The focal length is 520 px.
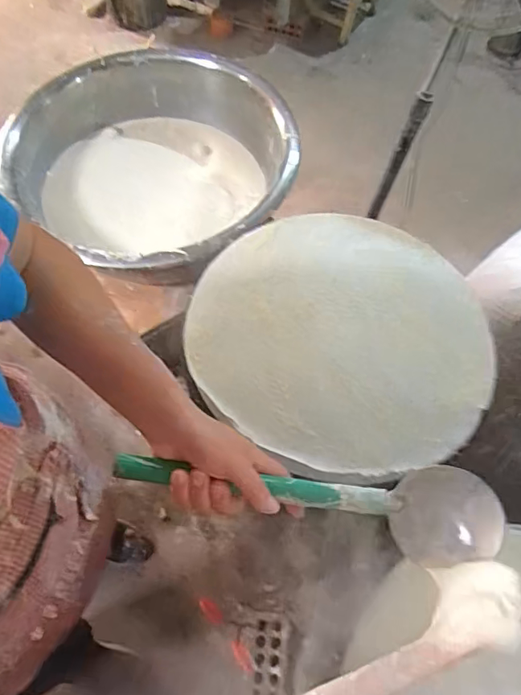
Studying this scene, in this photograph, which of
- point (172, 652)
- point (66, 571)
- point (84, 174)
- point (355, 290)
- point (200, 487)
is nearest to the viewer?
point (200, 487)

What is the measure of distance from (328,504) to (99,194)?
77.9 cm

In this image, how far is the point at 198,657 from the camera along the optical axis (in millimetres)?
1171

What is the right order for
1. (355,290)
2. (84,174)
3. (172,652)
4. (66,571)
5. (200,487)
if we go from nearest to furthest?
1. (200,487)
2. (66,571)
3. (355,290)
4. (84,174)
5. (172,652)

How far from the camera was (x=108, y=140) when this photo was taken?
1.03 meters

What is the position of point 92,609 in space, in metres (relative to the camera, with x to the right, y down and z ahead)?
(-0.395, 0.613, 1.208)

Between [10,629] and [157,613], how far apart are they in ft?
2.63

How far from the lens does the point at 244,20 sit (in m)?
2.45

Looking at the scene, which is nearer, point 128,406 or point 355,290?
point 128,406

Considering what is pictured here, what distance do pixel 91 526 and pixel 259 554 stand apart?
0.75 m

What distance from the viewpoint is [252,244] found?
71.5 cm

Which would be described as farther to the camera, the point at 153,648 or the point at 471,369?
the point at 153,648

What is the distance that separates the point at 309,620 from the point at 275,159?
102.2 centimetres

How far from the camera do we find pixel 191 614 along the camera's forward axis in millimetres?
1222

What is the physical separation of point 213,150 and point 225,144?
1.13 inches

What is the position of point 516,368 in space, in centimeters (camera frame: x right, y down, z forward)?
(51.1, 4.1, 102.8)

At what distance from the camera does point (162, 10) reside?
2.47 m

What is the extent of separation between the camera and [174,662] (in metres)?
1.17

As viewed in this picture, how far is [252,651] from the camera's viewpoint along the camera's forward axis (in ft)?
3.87

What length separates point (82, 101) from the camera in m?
1.04

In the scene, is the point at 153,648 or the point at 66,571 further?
the point at 153,648

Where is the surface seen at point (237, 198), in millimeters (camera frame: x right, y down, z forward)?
(-44, -284, 982)

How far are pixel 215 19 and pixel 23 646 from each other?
2693 millimetres
